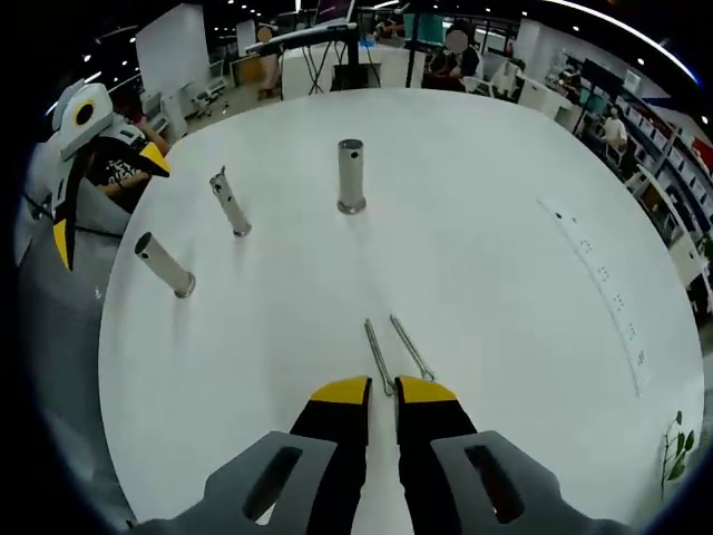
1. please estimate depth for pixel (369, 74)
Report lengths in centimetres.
148.2
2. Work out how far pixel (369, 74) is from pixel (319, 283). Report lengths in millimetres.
2142
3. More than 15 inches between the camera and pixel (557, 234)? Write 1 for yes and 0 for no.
0
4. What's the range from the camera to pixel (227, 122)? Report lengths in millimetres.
359
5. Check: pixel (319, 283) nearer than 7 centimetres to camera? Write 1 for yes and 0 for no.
0
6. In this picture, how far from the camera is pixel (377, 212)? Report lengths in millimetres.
208
